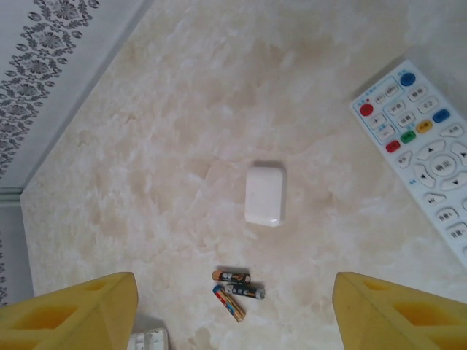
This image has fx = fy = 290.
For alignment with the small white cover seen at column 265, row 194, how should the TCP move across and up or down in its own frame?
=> right by 2.9 centimeters and down by 5.5 centimeters
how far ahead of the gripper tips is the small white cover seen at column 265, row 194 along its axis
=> 16.1 centimeters
